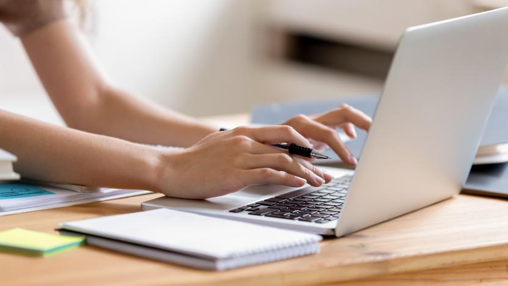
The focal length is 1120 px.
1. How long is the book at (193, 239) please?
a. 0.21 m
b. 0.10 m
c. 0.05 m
a
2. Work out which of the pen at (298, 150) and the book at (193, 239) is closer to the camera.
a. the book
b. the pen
a
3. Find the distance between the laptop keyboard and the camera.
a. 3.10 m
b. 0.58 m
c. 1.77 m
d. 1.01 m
d
